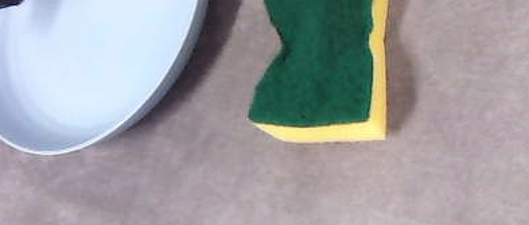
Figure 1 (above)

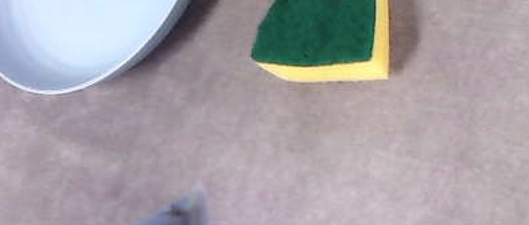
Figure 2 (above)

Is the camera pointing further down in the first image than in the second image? no
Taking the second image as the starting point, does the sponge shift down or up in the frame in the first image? down
